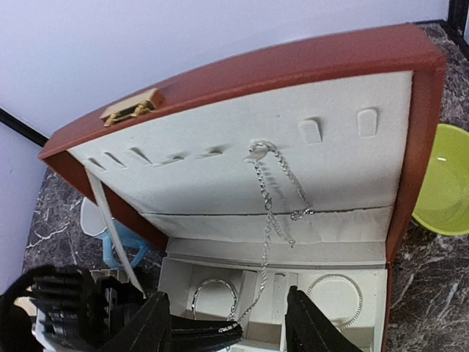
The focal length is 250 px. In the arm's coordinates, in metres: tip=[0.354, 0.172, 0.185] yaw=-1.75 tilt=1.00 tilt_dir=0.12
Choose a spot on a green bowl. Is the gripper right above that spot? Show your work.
Green bowl: at (442, 208)
Where the gripper would land: (300, 297)
Gap right in the picture ≈ 0.167 m
Gap up in the picture ≈ 0.063 m
Picture right, in the arm's axes = (cos(yaw), sin(yaw)) = (cos(-1.75), sin(-1.75)) = (-0.178, -0.984)
Picture up, in the arm's axes = (-sin(yaw), cos(yaw)) = (0.984, -0.178)
Move = gap right × picture right + gap up × picture up = 0.167 × (-0.178, -0.984) + 0.063 × (0.984, -0.178) = (0.032, -0.176) m
Goal = tip + move = (0.354, 0.172) + (0.032, -0.176) = (0.386, -0.004) m
Length of the move = √(0.032² + (-0.176)²) = 0.179 m
Lined up (within 0.02 m)? 0.179 ≥ 0.02, so no
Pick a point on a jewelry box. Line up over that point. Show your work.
Jewelry box: at (346, 103)
Where the gripper would land: (300, 297)
Gap right in the picture ≈ 0.060 m
Gap up in the picture ≈ 0.072 m
Picture right, in the arm's axes = (cos(yaw), sin(yaw)) = (cos(-1.75), sin(-1.75)) = (-0.178, -0.984)
Picture up, in the arm's axes = (-sin(yaw), cos(yaw)) = (0.984, -0.178)
Move = gap right × picture right + gap up × picture up = 0.060 × (-0.178, -0.984) + 0.072 × (0.984, -0.178) = (0.060, -0.072) m
Goal = tip + move = (0.354, 0.172) + (0.060, -0.072) = (0.414, 0.100) m
Length of the move = √(0.060² + (-0.072)²) = 0.094 m
Lined up to begin with (within 0.02 m)? 0.094 ≥ 0.02, so no
